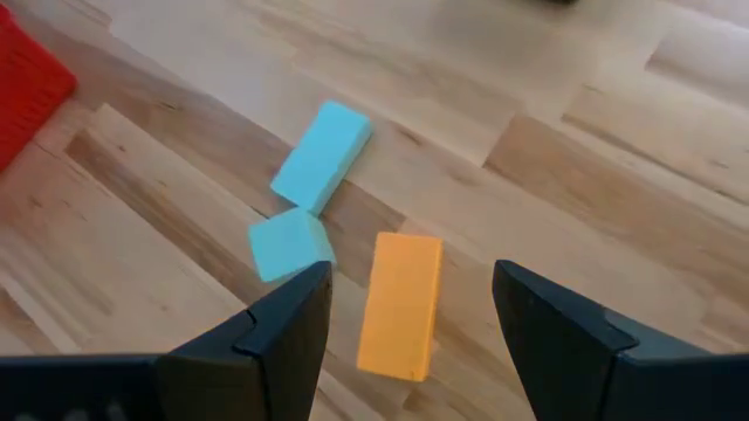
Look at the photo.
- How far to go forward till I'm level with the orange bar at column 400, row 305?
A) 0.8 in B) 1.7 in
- B)
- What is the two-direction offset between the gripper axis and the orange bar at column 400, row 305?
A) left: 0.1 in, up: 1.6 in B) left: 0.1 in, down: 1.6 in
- B)
